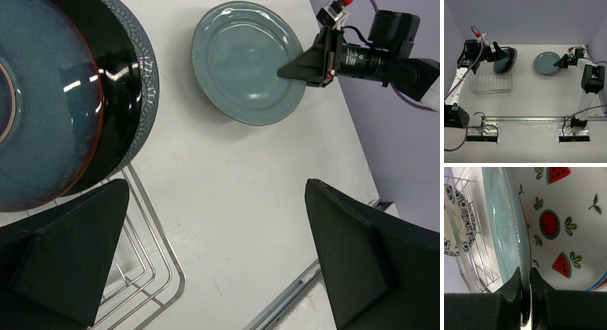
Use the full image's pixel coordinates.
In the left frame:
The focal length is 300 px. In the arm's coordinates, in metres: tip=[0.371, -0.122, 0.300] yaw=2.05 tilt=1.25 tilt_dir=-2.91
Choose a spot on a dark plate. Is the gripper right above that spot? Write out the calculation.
Dark plate: pixel (127, 80)
Where the gripper would land: (88, 216)
Gap right in the picture ≈ -0.018 m, ignoring height (the point only appears right of the landing spot because of the viewpoint)
Gap up in the picture ≈ 0.107 m
Picture right, in the arm's axes = (cos(yaw), sin(yaw)) = (cos(2.05), sin(2.05)) = (-0.461, 0.887)
Picture up, in the arm's axes = (-sin(yaw), cos(yaw)) = (-0.887, -0.461)
Move = gap right · picture right + gap up · picture up = -0.018 · (-0.461, 0.887) + 0.107 · (-0.887, -0.461) = (-0.087, -0.065) m
New position = tip + move = (0.371, -0.122) + (-0.087, -0.065) = (0.284, -0.187) m
Distance to move = √((-0.087)² + (-0.065)²) = 0.109 m
Lined up (within 0.02 m)? 0.109 ≥ 0.02, so no
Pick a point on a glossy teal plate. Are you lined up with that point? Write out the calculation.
Glossy teal plate: pixel (28, 95)
Where the gripper would land: (88, 216)
Gap right in the picture ≈ -0.086 m
Gap up in the picture ≈ 0.076 m
Picture right, in the arm's axes = (cos(yaw), sin(yaw)) = (cos(2.05), sin(2.05)) = (-0.461, 0.887)
Picture up, in the arm's axes = (-sin(yaw), cos(yaw)) = (-0.887, -0.461)
Move = gap right · picture right + gap up · picture up = -0.086 · (-0.461, 0.887) + 0.076 · (-0.887, -0.461) = (-0.028, -0.111) m
New position = tip + move = (0.371, -0.122) + (-0.028, -0.111) = (0.343, -0.233) m
Distance to move = √((-0.028)² + (-0.111)²) = 0.114 m
Lined up (within 0.02 m)? 0.114 ≥ 0.02, so no
